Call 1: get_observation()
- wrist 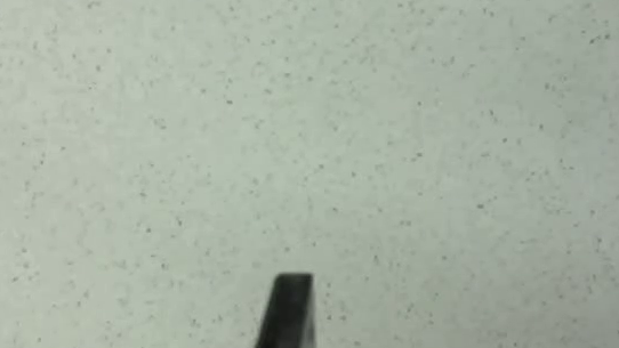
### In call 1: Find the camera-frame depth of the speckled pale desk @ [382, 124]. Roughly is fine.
Estimated at 367 millimetres.

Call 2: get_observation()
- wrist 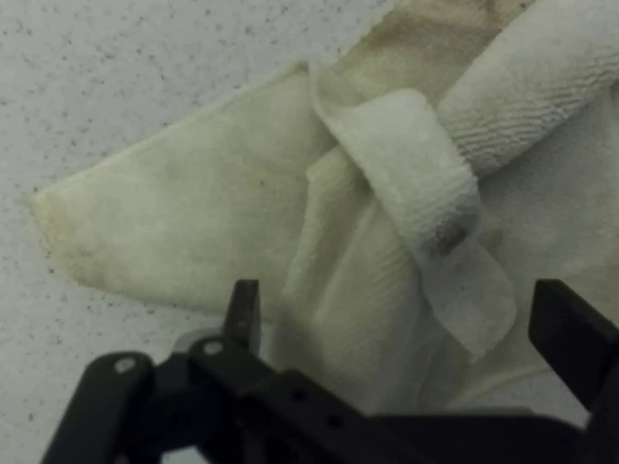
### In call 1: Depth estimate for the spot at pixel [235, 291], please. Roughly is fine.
I'd say 405 millimetres.

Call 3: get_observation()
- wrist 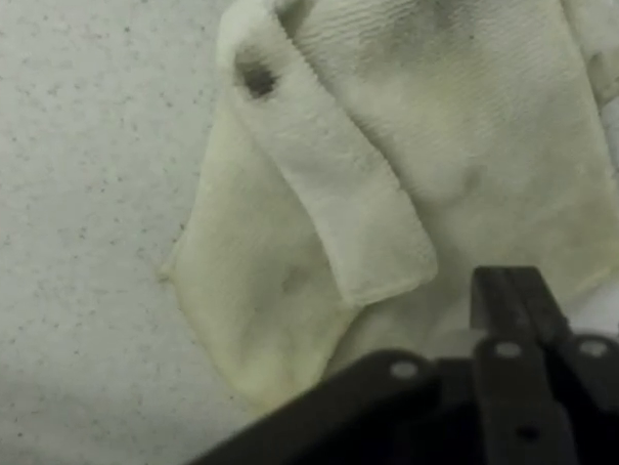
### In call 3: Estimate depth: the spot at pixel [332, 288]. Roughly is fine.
It's 290 millimetres away.

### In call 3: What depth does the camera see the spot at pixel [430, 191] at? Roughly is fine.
About 276 millimetres.

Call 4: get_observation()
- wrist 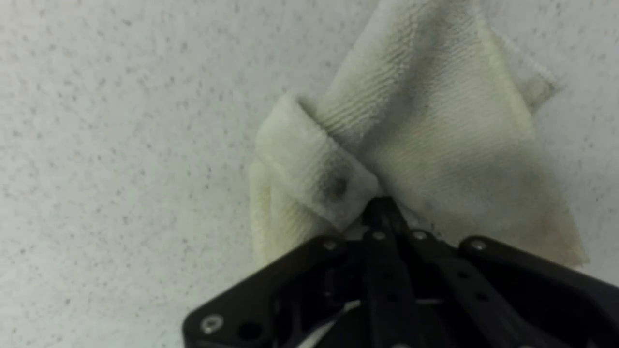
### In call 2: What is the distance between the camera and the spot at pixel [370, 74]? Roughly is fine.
176 millimetres, roughly.

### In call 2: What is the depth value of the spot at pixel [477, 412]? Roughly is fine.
Depth: 98 millimetres.

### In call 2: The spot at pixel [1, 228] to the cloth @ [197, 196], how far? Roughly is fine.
Roughly 79 millimetres in a straight line.

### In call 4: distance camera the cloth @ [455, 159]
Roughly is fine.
Its depth is about 164 millimetres.

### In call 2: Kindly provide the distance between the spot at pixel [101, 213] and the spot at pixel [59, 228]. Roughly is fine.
About 18 millimetres.

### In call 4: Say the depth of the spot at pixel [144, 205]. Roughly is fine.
Maybe 170 millimetres.

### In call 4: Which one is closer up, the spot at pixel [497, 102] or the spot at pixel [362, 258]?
The spot at pixel [362, 258] is the nearer one.

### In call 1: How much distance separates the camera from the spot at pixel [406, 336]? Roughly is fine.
Maybe 382 millimetres.

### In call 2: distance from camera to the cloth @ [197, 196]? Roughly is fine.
About 188 millimetres.

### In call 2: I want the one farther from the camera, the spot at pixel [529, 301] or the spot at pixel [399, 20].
Farther: the spot at pixel [529, 301]

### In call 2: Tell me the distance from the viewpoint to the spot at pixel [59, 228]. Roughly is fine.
It's 192 millimetres away.

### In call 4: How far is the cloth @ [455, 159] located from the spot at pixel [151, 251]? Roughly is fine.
It's about 155 millimetres.

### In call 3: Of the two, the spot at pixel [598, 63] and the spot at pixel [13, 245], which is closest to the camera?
Looks like the spot at pixel [598, 63].

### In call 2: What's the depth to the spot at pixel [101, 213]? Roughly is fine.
190 millimetres, roughly.

